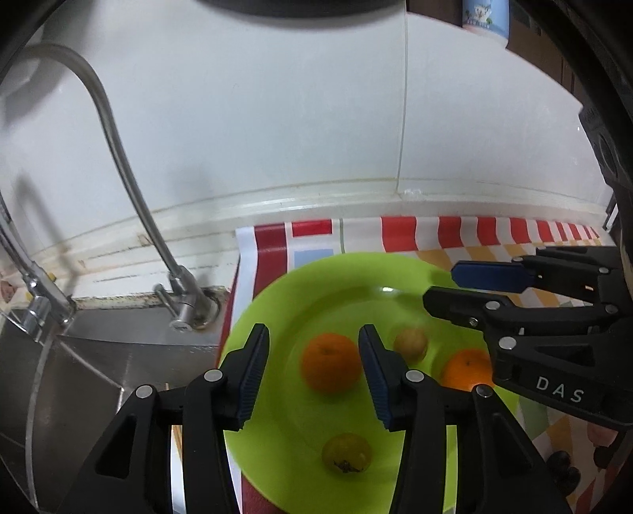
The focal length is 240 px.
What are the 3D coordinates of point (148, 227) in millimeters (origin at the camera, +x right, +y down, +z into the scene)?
(-120, -30, 145)

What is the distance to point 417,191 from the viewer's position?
0.820 feet

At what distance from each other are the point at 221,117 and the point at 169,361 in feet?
0.766

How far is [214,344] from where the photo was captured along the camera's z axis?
0.676 ft

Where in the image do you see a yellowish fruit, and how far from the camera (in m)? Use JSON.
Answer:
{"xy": [346, 453], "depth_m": 0.102}

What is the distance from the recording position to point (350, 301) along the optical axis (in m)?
0.200

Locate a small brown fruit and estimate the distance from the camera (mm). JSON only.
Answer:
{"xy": [412, 343], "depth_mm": 147}

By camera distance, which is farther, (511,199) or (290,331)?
(511,199)

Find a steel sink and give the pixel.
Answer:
[87, 380]

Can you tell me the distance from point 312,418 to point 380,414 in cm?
8.7

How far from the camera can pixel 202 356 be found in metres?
0.197

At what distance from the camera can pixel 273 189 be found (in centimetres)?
24.0

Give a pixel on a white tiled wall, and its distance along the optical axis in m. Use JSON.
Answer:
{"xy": [317, 119], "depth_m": 0.191}

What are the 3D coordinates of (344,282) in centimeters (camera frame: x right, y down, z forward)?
(2.6, 1.2, 20.6)

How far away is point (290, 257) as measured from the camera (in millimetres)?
252

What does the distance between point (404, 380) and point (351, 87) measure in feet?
0.722

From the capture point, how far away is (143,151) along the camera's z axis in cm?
18.4

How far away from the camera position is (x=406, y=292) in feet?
0.645

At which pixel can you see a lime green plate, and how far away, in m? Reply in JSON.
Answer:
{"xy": [340, 285], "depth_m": 0.205}

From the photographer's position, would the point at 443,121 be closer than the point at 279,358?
No

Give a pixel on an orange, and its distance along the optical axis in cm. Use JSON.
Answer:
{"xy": [331, 368], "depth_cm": 13.5}

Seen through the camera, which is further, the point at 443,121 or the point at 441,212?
the point at 441,212

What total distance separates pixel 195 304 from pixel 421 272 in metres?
0.204
